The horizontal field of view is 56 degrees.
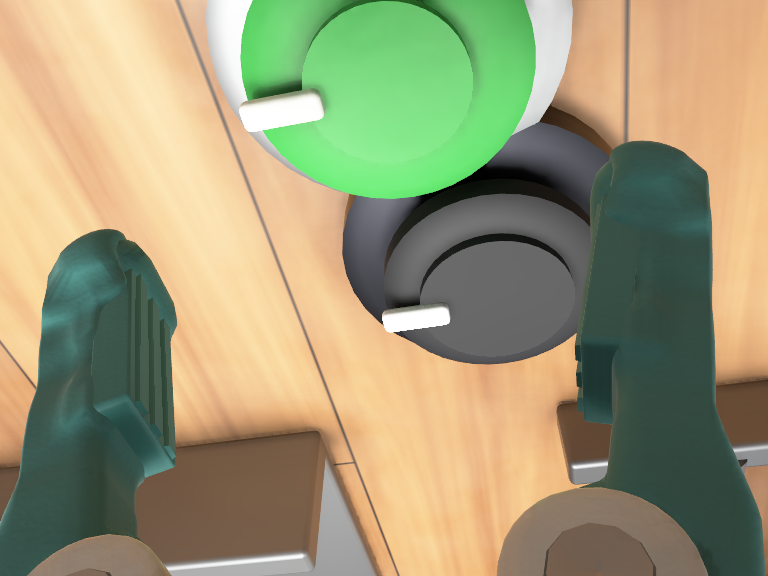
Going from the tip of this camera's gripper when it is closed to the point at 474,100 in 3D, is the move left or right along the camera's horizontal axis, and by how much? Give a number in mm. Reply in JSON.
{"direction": "right", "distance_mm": 27}

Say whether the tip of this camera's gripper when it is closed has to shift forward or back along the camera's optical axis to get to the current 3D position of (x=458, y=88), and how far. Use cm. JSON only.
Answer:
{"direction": "forward", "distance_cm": 6.2}

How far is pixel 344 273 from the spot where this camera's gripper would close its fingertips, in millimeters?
157

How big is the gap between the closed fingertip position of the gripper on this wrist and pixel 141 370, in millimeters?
43

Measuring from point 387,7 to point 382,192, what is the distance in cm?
5.6

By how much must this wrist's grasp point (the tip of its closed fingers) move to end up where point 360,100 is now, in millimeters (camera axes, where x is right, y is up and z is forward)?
(-3, 40, 64)

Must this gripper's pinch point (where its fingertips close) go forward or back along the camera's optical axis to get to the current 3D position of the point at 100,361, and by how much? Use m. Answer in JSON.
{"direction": "back", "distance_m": 0.023}

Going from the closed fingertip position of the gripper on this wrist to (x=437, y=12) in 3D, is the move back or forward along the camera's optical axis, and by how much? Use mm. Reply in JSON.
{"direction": "forward", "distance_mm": 52}

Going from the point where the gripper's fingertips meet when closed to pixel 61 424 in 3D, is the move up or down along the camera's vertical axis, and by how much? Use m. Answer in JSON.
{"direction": "down", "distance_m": 0.026}

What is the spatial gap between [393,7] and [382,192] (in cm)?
5.6

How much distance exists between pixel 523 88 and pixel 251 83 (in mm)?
72

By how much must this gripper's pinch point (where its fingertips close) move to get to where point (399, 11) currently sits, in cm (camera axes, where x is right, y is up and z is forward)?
(0.6, 5.8, 4.9)

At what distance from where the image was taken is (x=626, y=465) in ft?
0.24

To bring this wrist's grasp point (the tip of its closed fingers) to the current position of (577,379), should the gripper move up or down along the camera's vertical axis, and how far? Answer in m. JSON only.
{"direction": "down", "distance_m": 0.020}

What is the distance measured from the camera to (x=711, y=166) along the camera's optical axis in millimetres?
246

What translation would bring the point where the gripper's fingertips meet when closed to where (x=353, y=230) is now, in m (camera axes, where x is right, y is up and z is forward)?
(-0.008, 0.011, 0.124)

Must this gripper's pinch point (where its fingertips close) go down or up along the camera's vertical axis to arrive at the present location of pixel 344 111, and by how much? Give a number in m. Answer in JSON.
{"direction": "up", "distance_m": 0.038}

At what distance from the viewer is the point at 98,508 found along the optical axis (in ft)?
0.27

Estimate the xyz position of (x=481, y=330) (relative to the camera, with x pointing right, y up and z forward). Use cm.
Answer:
(3.3, -1.4, 24.1)

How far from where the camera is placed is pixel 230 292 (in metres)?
0.29
